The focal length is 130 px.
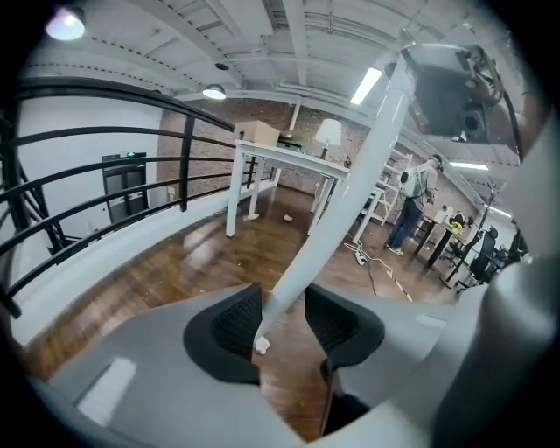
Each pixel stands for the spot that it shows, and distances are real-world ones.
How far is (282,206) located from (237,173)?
139.9 centimetres

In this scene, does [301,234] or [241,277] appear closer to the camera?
[241,277]

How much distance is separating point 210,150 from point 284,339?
4.903 m

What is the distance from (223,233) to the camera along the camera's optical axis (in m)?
1.123

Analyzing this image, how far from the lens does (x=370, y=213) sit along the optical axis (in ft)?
4.654

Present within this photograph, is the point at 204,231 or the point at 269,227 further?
the point at 269,227

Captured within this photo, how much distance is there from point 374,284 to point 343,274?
0.329 m

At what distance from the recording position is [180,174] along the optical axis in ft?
2.956

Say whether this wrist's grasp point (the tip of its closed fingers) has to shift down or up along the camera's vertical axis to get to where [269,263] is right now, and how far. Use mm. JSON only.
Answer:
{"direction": "down", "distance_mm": 270}

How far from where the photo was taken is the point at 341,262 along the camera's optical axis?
1.167 metres

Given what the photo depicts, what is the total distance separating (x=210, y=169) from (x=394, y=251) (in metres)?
5.271

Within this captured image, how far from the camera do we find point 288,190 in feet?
12.043

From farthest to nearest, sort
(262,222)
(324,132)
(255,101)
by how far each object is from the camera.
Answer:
(255,101)
(262,222)
(324,132)

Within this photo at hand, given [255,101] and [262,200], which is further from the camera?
[255,101]

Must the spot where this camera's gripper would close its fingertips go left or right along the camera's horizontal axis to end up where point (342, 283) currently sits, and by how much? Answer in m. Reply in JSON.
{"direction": "right", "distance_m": 0.472}

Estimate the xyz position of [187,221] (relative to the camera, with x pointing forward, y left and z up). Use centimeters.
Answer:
(105.5, 84.4, -2.0)

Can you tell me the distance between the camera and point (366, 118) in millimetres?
2632

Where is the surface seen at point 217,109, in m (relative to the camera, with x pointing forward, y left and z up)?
(3.263, 2.027, 3.530)

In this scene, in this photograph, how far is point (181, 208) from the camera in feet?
3.351

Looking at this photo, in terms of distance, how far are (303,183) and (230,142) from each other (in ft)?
8.437

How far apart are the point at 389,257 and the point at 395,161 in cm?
318.7

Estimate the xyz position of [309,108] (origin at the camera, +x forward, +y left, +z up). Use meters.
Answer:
(2.884, -0.767, 2.972)

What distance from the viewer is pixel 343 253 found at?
133.5cm

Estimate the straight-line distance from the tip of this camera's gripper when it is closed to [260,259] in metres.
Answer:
0.889

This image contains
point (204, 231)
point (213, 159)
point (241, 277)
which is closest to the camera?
point (241, 277)

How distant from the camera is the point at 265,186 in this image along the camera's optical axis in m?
3.050

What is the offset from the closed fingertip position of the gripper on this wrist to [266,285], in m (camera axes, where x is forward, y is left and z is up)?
(0.641, 0.095, -0.350)
